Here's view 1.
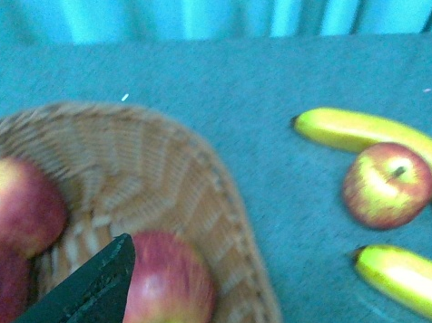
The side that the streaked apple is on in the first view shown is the right.
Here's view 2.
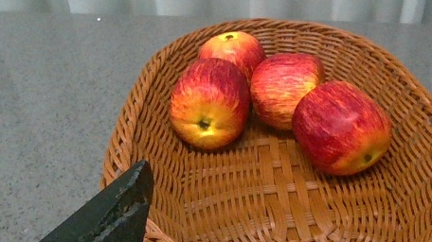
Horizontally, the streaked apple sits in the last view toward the right.
